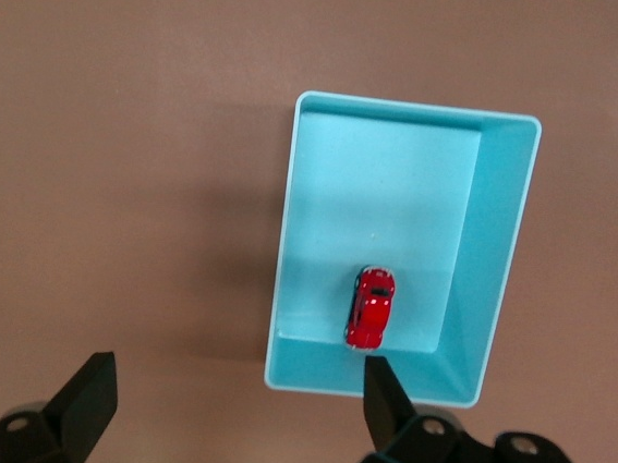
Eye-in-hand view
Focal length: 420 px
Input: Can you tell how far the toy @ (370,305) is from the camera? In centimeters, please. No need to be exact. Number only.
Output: 50
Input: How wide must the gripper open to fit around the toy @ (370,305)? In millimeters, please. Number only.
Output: 48
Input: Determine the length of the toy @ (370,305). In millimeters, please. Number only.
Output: 101
